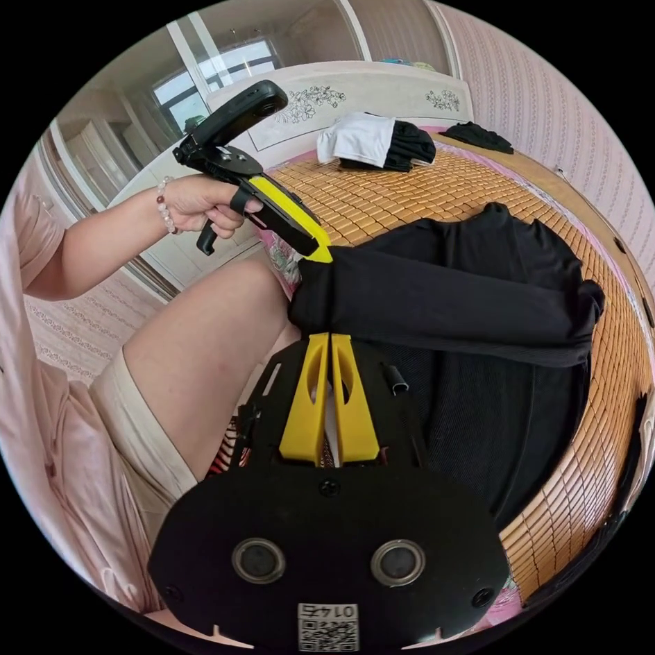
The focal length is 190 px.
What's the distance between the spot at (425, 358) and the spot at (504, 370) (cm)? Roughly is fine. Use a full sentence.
From the spot at (425, 358) to the spot at (504, 370) it is 12 centimetres.

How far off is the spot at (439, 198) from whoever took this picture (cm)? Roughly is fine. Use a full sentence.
From the lens, the spot at (439, 198) is about 42 centimetres away.

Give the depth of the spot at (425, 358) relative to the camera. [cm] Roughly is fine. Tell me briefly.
The camera depth at the spot at (425, 358) is 23 centimetres.

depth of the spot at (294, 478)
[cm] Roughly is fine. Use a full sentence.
The estimated depth of the spot at (294, 478) from the camera is 4 centimetres.

